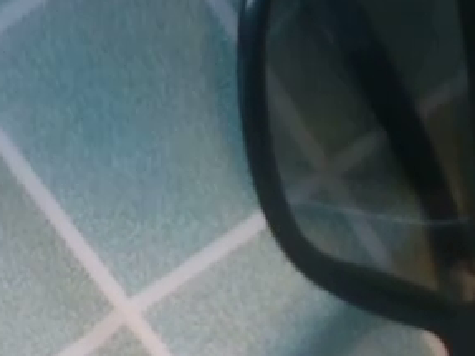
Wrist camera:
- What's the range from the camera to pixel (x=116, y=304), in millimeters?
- Approximately 173 mm
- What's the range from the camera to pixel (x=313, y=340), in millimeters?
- Approximately 179 mm
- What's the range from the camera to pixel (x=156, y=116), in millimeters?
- Approximately 168 mm
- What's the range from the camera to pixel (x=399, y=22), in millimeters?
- Approximately 169 mm
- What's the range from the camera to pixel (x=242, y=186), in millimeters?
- Approximately 173 mm
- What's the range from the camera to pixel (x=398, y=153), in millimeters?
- Approximately 174 mm
